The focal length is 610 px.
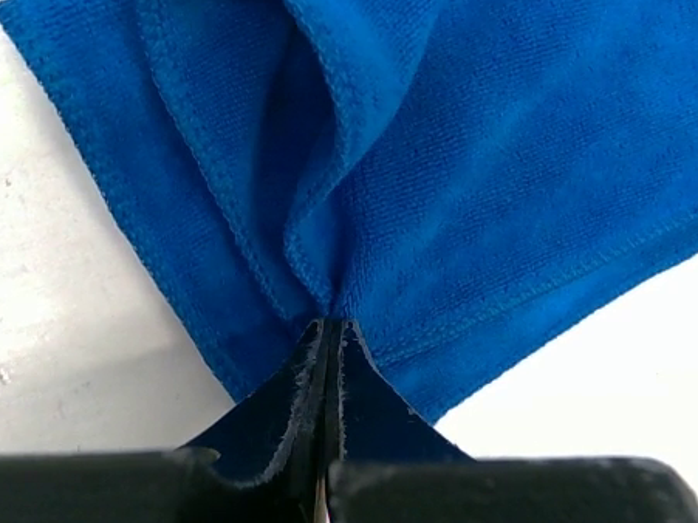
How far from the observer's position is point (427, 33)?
14.1 centimetres

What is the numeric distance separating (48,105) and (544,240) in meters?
0.13

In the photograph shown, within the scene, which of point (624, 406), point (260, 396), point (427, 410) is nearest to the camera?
point (260, 396)

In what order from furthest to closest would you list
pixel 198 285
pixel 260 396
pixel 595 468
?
pixel 198 285 → pixel 260 396 → pixel 595 468

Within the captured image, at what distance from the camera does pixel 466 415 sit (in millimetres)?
195

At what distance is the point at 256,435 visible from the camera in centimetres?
8.1

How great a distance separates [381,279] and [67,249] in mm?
74

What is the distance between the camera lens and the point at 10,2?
11.6 cm

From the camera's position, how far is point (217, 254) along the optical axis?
0.476 feet

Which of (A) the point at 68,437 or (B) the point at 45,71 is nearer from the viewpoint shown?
(B) the point at 45,71

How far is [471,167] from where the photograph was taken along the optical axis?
0.507 ft

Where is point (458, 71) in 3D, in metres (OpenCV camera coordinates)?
(0.027, -0.047, 0.147)

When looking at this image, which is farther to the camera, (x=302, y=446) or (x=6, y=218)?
(x=6, y=218)

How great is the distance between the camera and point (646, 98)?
172mm

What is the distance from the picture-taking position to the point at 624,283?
18.9 cm

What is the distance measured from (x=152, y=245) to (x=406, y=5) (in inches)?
3.16

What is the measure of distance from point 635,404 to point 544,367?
1.96 inches

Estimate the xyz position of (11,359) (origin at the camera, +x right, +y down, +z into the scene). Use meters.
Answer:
(-0.077, 0.022, 0.140)

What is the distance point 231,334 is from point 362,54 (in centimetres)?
7.4

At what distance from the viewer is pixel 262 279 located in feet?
0.48

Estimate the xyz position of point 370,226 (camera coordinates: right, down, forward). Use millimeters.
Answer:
(5, -9, 147)

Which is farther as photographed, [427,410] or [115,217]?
[427,410]

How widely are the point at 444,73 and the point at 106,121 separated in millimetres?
79
